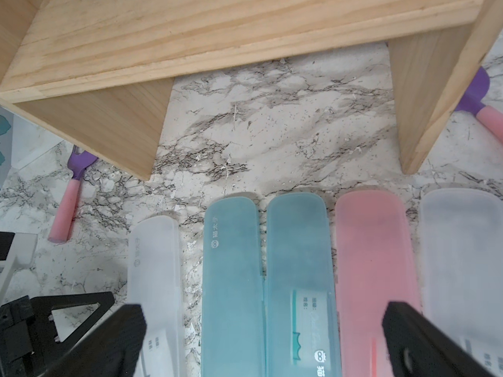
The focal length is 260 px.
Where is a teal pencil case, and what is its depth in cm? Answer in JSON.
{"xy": [232, 334], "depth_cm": 29.5}
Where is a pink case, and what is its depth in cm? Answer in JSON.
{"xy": [376, 272], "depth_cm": 27.4}
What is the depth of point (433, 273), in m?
0.265
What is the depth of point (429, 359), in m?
0.074
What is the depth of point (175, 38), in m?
0.190
